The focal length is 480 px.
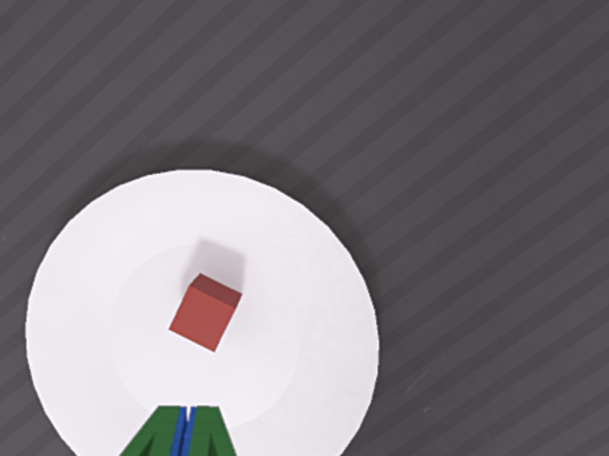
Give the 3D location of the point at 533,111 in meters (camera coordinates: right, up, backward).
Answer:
(0.135, 0.069, -0.300)

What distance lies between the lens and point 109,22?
29.0 cm

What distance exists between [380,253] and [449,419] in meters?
0.120

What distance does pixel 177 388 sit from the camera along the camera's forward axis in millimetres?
319

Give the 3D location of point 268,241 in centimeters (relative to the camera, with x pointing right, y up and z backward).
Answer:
(-2.3, -0.8, -30.0)

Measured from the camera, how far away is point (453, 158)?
0.995 ft

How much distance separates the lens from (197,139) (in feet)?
0.986

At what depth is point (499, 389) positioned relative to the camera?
0.324 m

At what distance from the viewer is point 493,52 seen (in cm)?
29.5

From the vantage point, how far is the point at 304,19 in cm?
29.1

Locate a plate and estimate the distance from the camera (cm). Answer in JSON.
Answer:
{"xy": [267, 356], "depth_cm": 31.6}

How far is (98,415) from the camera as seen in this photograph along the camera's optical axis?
0.313 metres

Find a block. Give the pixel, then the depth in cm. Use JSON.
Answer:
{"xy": [205, 312], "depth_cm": 28.0}
